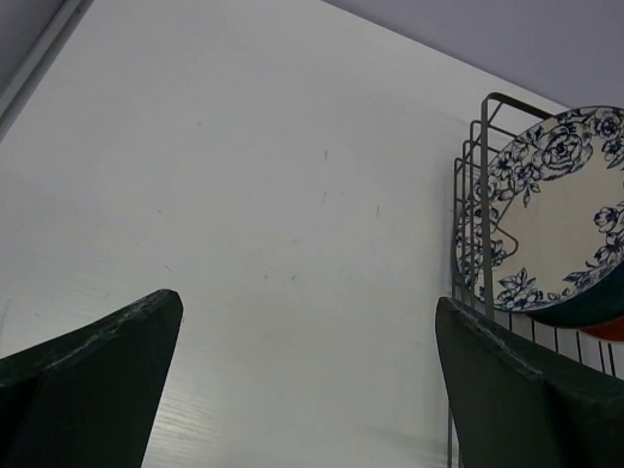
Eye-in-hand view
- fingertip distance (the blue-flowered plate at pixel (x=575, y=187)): 39 centimeters
